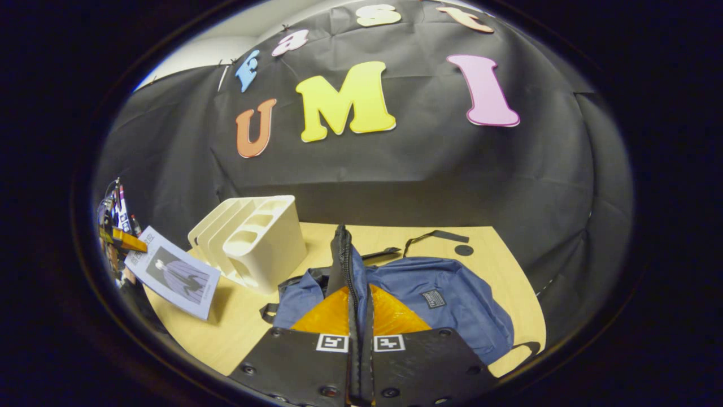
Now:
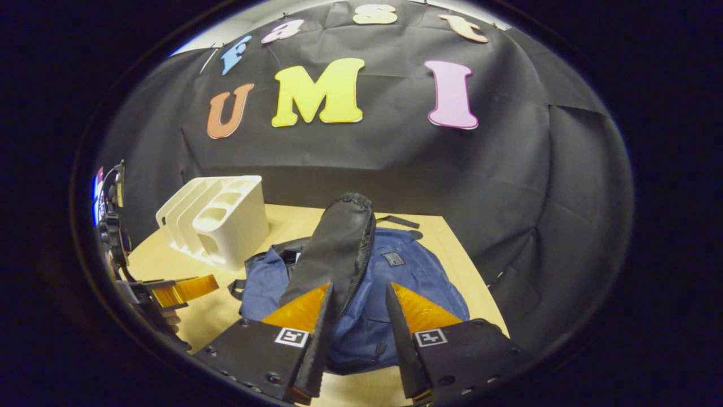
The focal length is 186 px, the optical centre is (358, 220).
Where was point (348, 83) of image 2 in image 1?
[374, 88]
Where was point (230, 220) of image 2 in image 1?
[262, 243]
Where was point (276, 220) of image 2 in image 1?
[314, 240]
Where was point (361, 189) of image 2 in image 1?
[403, 204]
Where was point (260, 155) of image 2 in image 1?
[295, 172]
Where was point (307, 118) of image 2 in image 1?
[337, 130]
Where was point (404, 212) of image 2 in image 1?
[451, 225]
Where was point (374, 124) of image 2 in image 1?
[409, 130]
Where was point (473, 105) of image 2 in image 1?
[509, 100]
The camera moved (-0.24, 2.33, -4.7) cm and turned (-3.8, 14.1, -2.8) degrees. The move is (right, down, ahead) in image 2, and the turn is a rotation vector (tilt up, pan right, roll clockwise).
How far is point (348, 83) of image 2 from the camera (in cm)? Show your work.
Same point in image 1: (374, 88)
Lens distortion: too large to triangulate
Depth ≈ 45.5 cm
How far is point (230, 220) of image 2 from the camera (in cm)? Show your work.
Same point in image 1: (262, 243)
Lens distortion: too large to triangulate
Depth ≈ 33.1 cm
